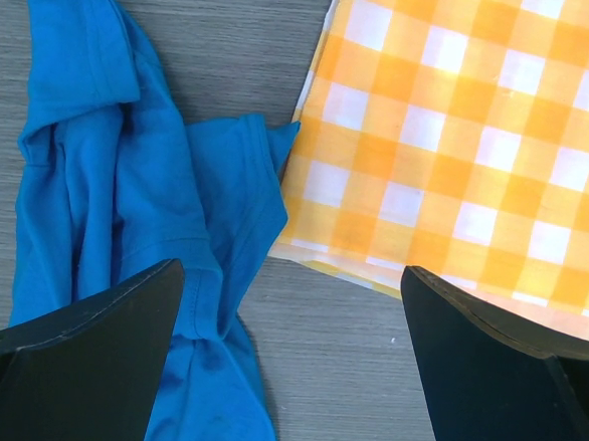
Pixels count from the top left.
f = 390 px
Depth to pixel (x=449, y=190), please. Roughly is fine. Don't use digits.
Answer: Twenty-six centimetres
what depth is pixel (x=444, y=74) at
Roughly is fine. Don't use digits.
Answer: Twenty-five centimetres
What is the distance between the camera and pixel (x=325, y=354)? Roughly is fine. Don't use digits.
Answer: Twenty-seven centimetres
How far from the camera would you say pixel (x=222, y=295) is? Roughly is fine. Don't use digits.
Answer: Twenty-four centimetres
Between pixel (x=488, y=196) and pixel (x=101, y=326), which is nearer the lens?
Answer: Pixel (x=101, y=326)
How much distance lies between pixel (x=488, y=196) and pixel (x=444, y=74), point to point? Roughly is fine. Don't use digits.
Answer: Eight centimetres
Pixel (x=172, y=213) — depth? Roughly is fine. Don't use digits.
Answer: Twenty-one centimetres
